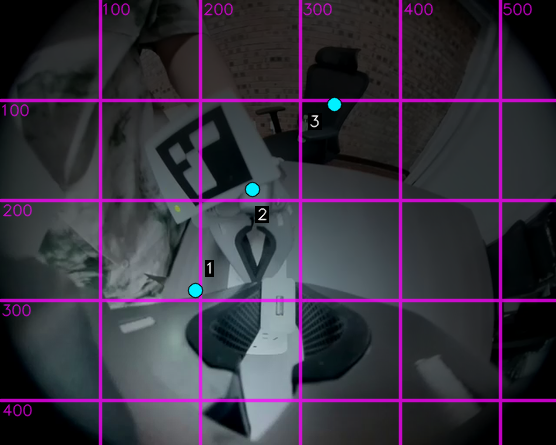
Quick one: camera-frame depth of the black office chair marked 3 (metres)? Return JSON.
{"estimate_m": 0.540}

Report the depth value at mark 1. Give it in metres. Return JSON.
{"estimate_m": 0.201}

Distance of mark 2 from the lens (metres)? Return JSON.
{"estimate_m": 0.096}

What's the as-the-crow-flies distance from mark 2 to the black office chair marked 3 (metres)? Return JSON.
{"estimate_m": 0.808}

